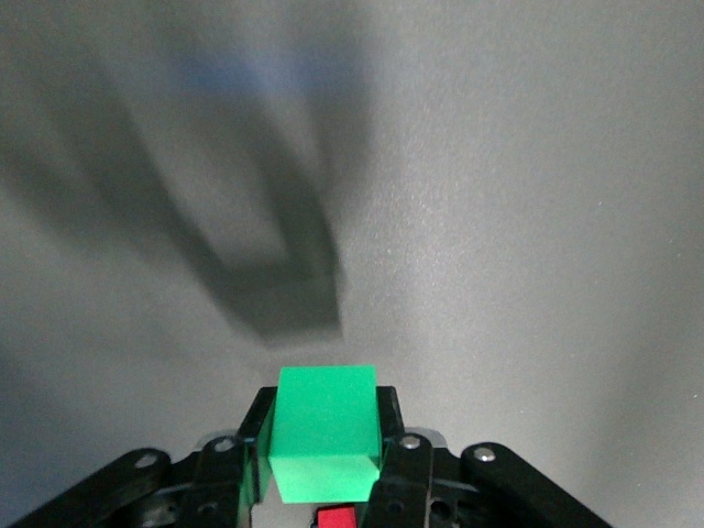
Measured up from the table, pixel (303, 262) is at 0.0 centimetres.
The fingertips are 3.8 centimetres off the table.
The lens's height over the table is 13.1 centimetres.
